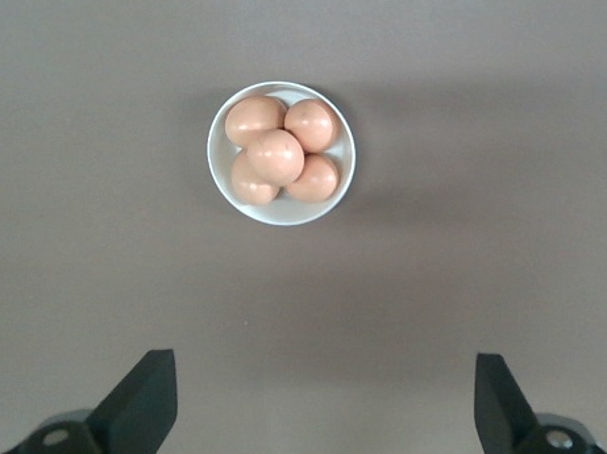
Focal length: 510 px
wrist camera vertical offset from the gripper axis to the egg seen at (254, 115)
Use centimetres. Round it. Answer in a sentence. The egg seen at (254, 115) is 8 centimetres up.
Please say distance from gripper finger tip until the bowl seen at (285, 211). Use centimetres. Round it. Answer in a sentence. It measures 28 centimetres.
What is the lateral distance, with direction, from the gripper tips to the egg seen at (254, 115)? Use centimetres. Round it. Tell me briefly. Around 7 centimetres left.
What distance along the pointing axis separates the jaws from the egg seen at (254, 115)? Use centimetres. Round it. Tell me briefly. Close to 25 centimetres.
